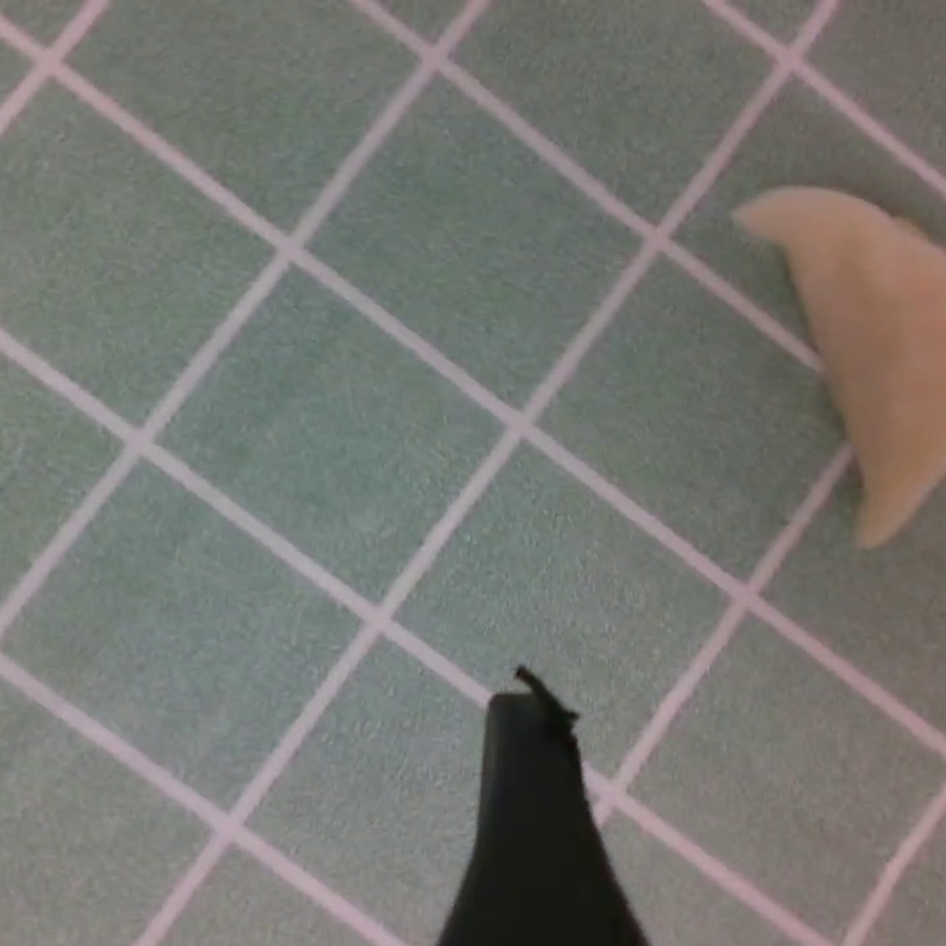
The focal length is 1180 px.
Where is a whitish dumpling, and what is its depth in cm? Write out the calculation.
Position in the image: (896, 319)
Endpoints: (832, 191), (940, 479)
Size in pixels = √((940 - 832)² + (479 - 191)²) = 308 px
Physical size ≈ 5.1 cm
Depth = focal length × physical size / size in pixels = 1180 × 5.1 / 308 = 19.5 cm
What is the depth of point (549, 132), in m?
0.199
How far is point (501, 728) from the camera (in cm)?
10.5
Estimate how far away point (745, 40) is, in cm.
20.5
